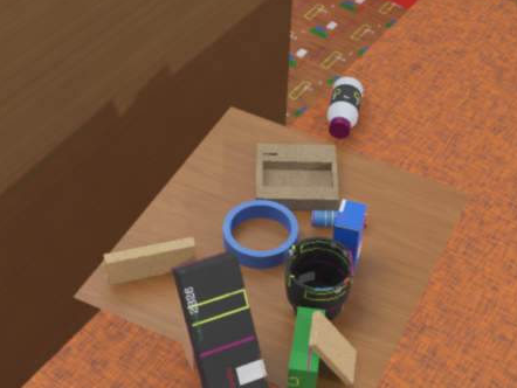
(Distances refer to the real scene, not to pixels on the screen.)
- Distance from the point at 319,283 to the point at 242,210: 5.5 inches
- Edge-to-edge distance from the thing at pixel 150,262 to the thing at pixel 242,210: 1.6 inches
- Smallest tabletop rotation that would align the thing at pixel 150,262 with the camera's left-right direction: 15 degrees
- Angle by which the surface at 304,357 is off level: 0 degrees
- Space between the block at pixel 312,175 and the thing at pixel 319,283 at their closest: 4.3 inches
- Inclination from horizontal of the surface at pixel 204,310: 51 degrees
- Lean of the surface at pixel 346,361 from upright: 35 degrees
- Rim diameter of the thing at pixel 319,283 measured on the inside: 2.8 inches
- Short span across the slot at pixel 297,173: 1.8 inches
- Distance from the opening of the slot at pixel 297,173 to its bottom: 0.6 inches
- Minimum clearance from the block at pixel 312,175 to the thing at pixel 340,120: 1.2 inches
